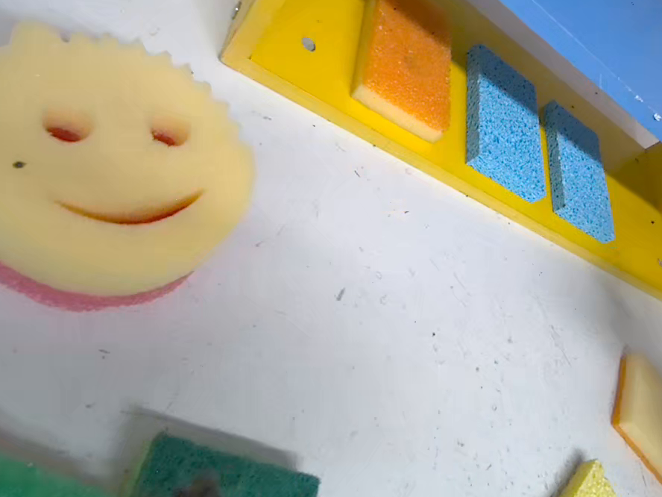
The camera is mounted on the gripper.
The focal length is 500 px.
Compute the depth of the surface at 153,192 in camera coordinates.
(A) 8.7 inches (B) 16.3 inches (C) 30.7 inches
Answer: A
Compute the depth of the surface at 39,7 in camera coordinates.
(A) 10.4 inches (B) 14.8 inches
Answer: A
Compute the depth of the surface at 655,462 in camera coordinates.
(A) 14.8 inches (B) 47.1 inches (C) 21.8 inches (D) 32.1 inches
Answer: A
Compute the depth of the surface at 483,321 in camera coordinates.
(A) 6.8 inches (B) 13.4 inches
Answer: B
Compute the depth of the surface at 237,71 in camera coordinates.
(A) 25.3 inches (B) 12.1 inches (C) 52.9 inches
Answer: B
